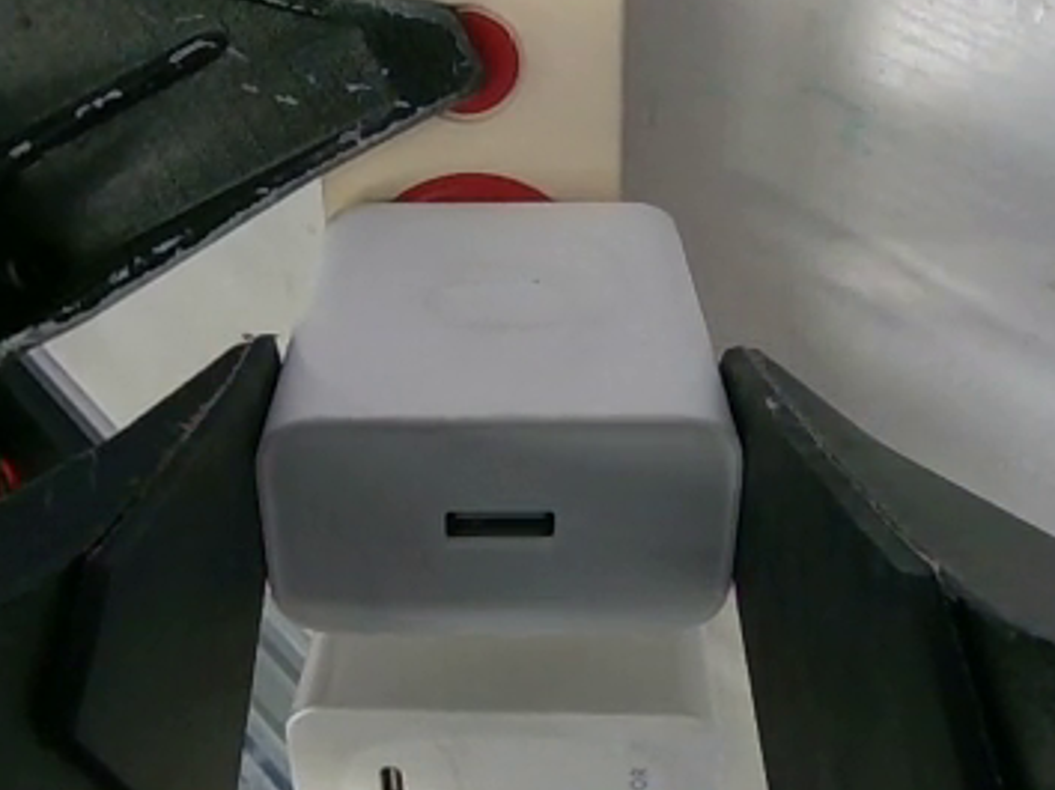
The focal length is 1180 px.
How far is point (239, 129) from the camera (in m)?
0.167
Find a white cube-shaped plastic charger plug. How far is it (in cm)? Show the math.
Pixel: (502, 451)
Endpoints: (269, 417), (728, 417)
Size in the image = 728 - 269 = 459 px
Real size ≈ 5.0 cm
Depth = focal length × real size / size in the image = 1180 × 5.0 / 459 = 12.9 cm
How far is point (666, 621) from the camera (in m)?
0.137
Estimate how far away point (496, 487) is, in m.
0.130
